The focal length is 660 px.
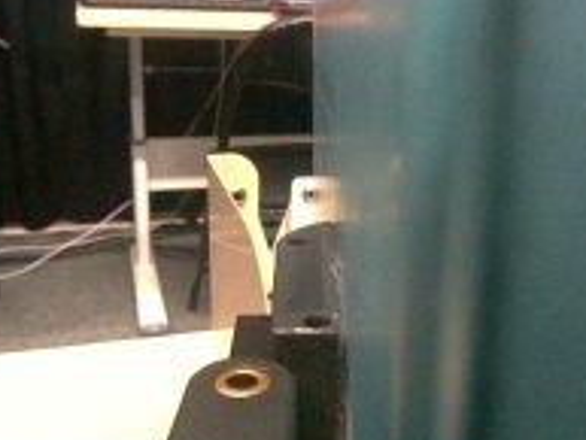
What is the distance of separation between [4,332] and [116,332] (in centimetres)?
26.5

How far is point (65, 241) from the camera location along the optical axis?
6.670 ft

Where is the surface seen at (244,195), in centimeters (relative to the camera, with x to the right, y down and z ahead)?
(-2.3, -1.1, 32.5)

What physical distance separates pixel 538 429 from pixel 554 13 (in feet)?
0.09

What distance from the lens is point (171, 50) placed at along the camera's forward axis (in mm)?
1834

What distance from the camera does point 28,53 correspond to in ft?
6.12

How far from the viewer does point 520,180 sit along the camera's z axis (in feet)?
0.13

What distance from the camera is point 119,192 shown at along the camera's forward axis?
206.5cm

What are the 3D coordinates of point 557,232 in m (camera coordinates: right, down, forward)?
(0.016, 0.001, 0.040)

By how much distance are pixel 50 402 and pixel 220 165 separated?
20.9 cm

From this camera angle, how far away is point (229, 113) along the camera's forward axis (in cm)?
129.5

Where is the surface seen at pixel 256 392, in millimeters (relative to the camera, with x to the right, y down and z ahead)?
(-4, 21, 79)

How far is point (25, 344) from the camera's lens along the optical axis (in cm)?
152.4

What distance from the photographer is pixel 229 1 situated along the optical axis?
5.136ft

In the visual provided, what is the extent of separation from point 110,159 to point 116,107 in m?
0.16

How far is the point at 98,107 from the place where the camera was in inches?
77.21
